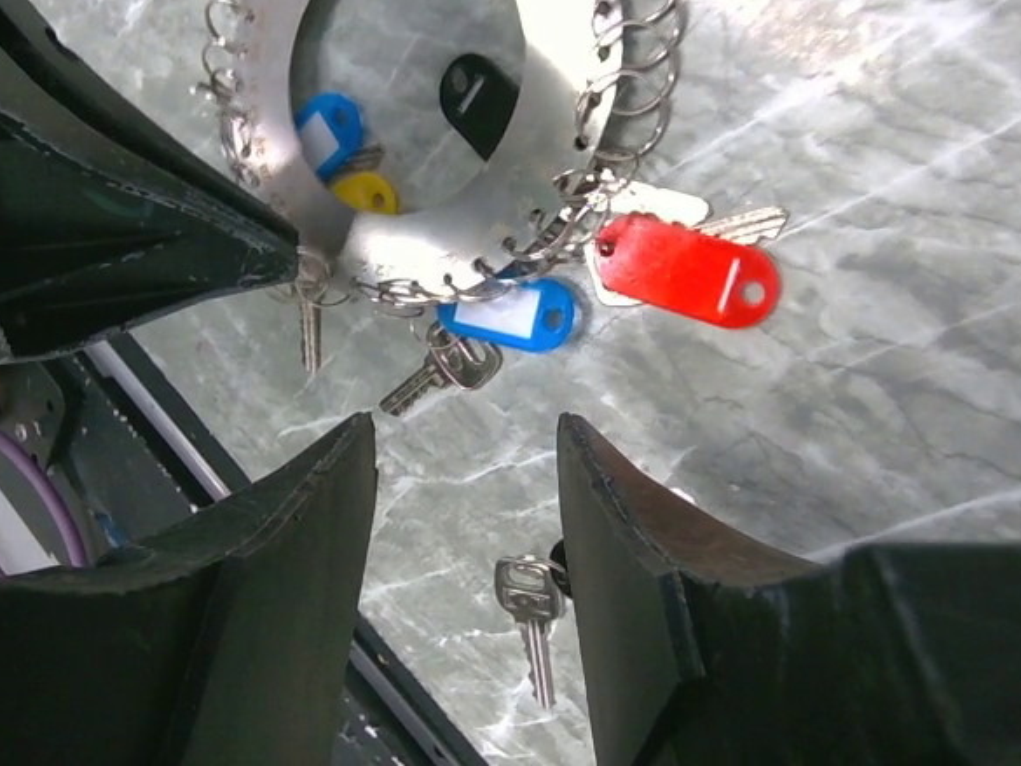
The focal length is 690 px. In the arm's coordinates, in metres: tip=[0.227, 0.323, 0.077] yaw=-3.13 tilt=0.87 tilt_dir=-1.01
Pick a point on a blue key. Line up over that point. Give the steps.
Blue key: at (531, 320)
Going straight down, the gripper lands at: (585, 375)
Error right in the picture ≈ -0.012 m
Error up in the picture ≈ 0.017 m
Picture right, in the arm's axes = (cos(yaw), sin(yaw)) = (cos(-3.13), sin(-3.13)) = (-1.000, -0.012)
Picture up, in the arm's axes = (-sin(yaw), cos(yaw)) = (0.012, -1.000)
Move = error right · picture right + error up · picture up = -0.012 · (-1.000, -0.012) + 0.017 · (0.012, -1.000) = (0.012, -0.017) m
New position = tip + move = (0.227, 0.323) + (0.012, -0.017) = (0.239, 0.306) m
Distance to move = √(0.012² + (-0.017)²) = 0.021 m
Lined up before the move (within 0.02 m)? 0.021 ≥ 0.02, so no
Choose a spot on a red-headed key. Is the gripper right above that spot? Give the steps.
Red-headed key: at (716, 281)
Going straight down, the gripper lands at: (585, 375)
Error right in the picture ≈ 0.038 m
Error up in the picture ≈ 0.030 m
Picture right, in the arm's axes = (cos(yaw), sin(yaw)) = (cos(-3.13), sin(-3.13)) = (-1.000, -0.012)
Picture up, in the arm's axes = (-sin(yaw), cos(yaw)) = (0.012, -1.000)
Move = error right · picture right + error up · picture up = 0.038 · (-1.000, -0.012) + 0.030 · (0.012, -1.000) = (-0.038, -0.030) m
New position = tip + move = (0.227, 0.323) + (-0.038, -0.030) = (0.189, 0.293) m
Distance to move = √((-0.038)² + (-0.030)²) = 0.048 m
Lined up (within 0.02 m)? 0.048 ≥ 0.02, so no
